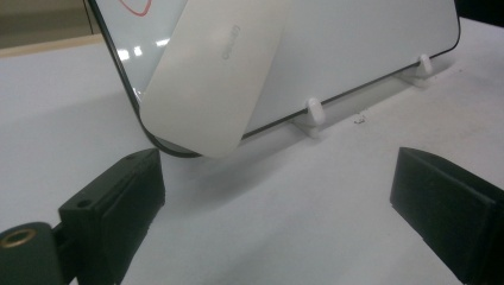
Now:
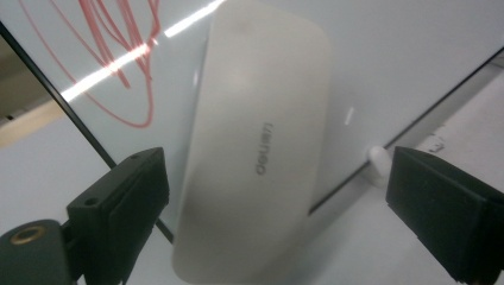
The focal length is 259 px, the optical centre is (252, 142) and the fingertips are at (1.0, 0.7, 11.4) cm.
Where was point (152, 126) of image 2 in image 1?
[148, 15]
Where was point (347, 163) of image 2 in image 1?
[290, 105]
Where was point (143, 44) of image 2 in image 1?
out of view
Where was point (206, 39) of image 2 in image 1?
out of view
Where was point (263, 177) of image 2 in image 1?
[226, 61]
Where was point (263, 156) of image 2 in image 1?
[229, 47]
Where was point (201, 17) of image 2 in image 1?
out of view
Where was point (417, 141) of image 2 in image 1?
[347, 115]
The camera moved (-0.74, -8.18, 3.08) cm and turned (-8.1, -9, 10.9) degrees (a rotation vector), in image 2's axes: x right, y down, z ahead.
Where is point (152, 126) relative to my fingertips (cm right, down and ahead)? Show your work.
In image 1: (148, 15)
Lens distortion: small
Corrected for the turn = (148, 15) rotated by (8.1, 9, -10.9) degrees = (161, -5)
Parallax in y = -5 - 126 = -131 px
Pixels from centre = -5 - 142 = -147 px
Depth = (focal length * move down - pixels from centre * move ahead) / parallax = (259 * (-8.18) - (-147) * 3.08) / (-131) = (-2118.62 - (-452.76)) / (-131) = -1665.86 / (-131) = 12.7 cm
Right of the camera = (x - centre x) * depth / focal length = (152 - 252) * 12.7 / 259 = -4.9 cm
Down from the camera = (y - centre y) * depth / focal length = (126 - 142) * 12.7 / 259 = -0.8 cm
From the fingertips = (right, down, depth) - fingertips = (-4.9, -0.8, 12.7) - (1.0, 0.7, 11.4) = (-5.9, -1.5, 1.3) cm
Between the fingers? no
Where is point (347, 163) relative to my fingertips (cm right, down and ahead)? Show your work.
In image 1: (290, 105)
Lens distortion: small
Corrected for the turn = (290, 105) rotated by (8.1, 9, -10.9) degrees = (323, 54)
Parallax in y = 54 - 163 = -109 px
Pixels from centre = 54 - 142 = -88 px
Depth = (focal length * move down - pixels from centre * move ahead) / parallax = (259 * (-8.18) - (-88) * 3.08) / (-109) = (-2118.62 - (-271.04)) / (-109) = -1847.58 / (-109) = 17.0 cm
Right of the camera = (x - centre x) * depth / focal length = (347 - 252) * 17.0 / 259 = 6.2 cm
Down from the camera = (y - centre y) * depth / focal length = (163 - 142) * 17.0 / 259 = 1.4 cm
From the fingertips = (right, down, depth) - fingertips = (6.2, 1.4, 17.0) - (1.0, 0.7, 11.4) = (5.2, 0.7, 5.6) cm
Between the fingers? no
